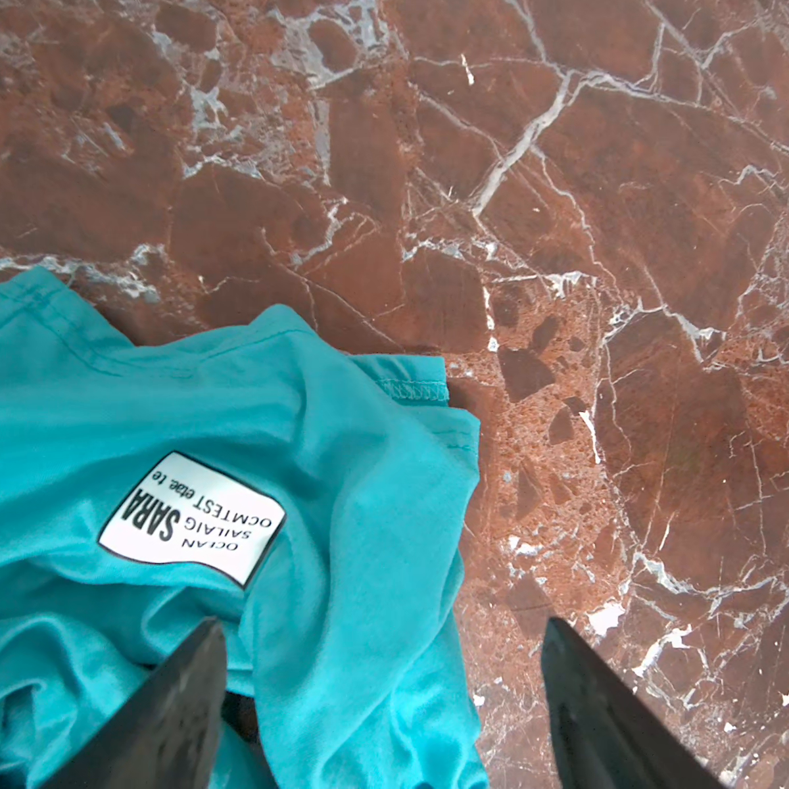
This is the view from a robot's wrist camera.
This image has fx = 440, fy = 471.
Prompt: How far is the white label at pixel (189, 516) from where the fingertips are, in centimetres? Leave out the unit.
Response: 7.0

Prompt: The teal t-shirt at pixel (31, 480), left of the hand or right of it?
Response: left

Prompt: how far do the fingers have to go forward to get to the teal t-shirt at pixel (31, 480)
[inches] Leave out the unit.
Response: 1.9

